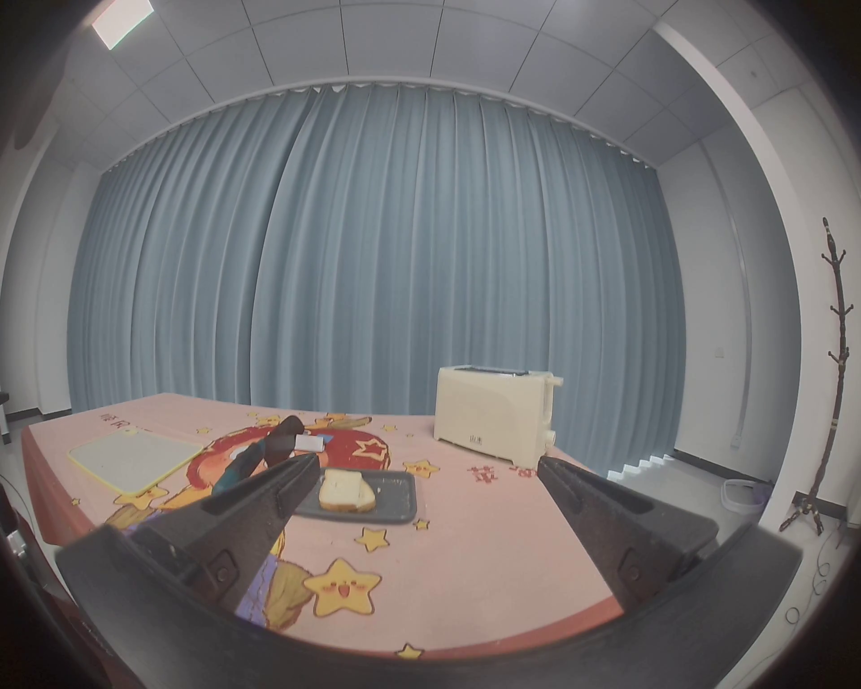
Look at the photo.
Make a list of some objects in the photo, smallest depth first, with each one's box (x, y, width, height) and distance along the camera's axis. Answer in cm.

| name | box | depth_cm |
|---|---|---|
| bread slice | [357, 479, 19, 34] | 23.9 |
| bread slice | [319, 469, 44, 43] | 24.5 |
| dark gray tray | [295, 468, 122, 56] | 28.5 |
| cream toaster | [434, 366, 129, 104] | 38.6 |

